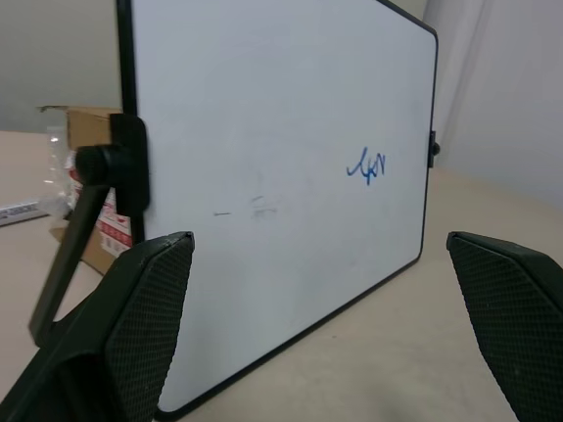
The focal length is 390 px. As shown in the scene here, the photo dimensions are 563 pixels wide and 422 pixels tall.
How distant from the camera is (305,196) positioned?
20.5 centimetres

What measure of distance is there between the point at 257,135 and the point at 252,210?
0.109ft

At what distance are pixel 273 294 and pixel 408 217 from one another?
0.546 feet

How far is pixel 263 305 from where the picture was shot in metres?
0.189

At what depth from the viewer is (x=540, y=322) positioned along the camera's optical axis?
67 millimetres

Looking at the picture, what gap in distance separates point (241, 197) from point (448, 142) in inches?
33.69

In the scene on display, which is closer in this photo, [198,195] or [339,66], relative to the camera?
[198,195]

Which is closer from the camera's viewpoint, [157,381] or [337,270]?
[157,381]

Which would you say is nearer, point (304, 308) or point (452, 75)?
point (304, 308)

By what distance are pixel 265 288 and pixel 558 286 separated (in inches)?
5.33

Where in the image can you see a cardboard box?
[88,126]

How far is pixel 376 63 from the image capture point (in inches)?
9.54

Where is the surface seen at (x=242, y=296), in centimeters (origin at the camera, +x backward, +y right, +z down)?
(-17.7, -1.8, 3.9)

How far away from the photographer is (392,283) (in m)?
0.307

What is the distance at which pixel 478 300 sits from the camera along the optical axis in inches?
3.50

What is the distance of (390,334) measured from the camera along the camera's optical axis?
24.4 centimetres

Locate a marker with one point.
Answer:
(8,214)

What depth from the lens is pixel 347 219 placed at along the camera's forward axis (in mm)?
240

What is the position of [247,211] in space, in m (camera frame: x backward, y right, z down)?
(-0.172, -0.015, 0.000)
